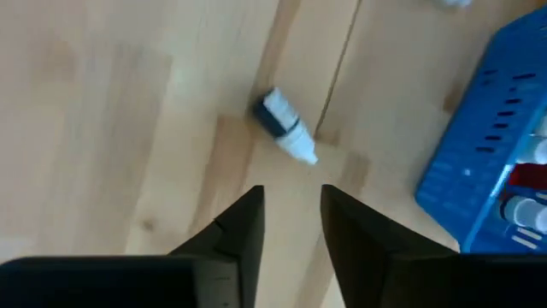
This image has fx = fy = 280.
Measure the width of the small white-capped bottle located at 274,112 from the image. 0.7 inches wide.
